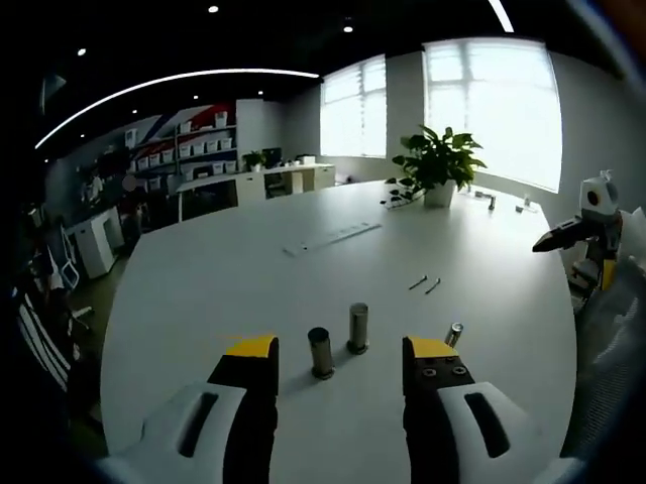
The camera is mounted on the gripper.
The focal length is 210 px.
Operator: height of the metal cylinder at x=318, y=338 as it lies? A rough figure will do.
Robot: 6 cm
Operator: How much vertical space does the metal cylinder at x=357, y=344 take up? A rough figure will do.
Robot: 6 cm
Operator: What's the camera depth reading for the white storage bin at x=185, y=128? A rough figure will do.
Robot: 344 cm
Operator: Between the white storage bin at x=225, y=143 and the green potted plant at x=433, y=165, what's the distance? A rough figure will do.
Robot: 500 cm
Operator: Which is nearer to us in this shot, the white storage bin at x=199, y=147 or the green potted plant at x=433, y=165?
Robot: The green potted plant
